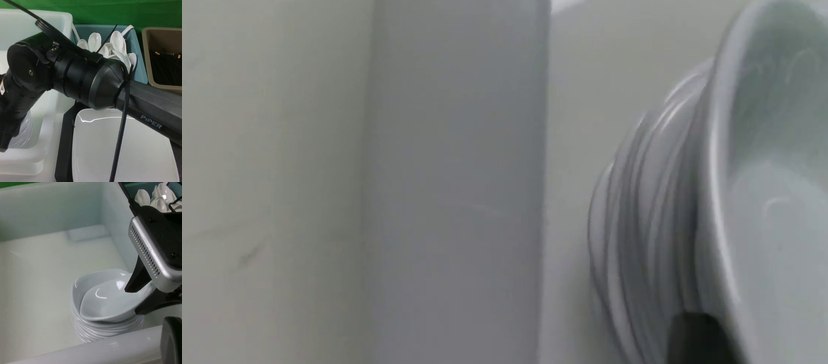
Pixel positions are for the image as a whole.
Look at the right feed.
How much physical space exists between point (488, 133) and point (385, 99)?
0.131 feet

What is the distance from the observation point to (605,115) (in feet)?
0.855

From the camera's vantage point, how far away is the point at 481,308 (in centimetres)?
24.4

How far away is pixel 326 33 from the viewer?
259 millimetres

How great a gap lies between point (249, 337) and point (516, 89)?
0.128m

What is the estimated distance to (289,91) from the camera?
0.254m

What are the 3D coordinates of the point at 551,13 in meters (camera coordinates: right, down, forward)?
(0.018, -0.067, 0.267)

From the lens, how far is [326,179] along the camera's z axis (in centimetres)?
24.9

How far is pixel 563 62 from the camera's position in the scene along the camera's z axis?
0.263m

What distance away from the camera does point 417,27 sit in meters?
0.262

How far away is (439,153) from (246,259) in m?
0.075

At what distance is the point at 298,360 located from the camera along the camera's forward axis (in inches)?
9.35

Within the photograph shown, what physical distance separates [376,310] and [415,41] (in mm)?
100

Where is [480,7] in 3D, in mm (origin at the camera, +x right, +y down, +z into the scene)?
(-10, -67, 265)

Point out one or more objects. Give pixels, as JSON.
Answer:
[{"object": "dish wall", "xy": [825, 219]}]
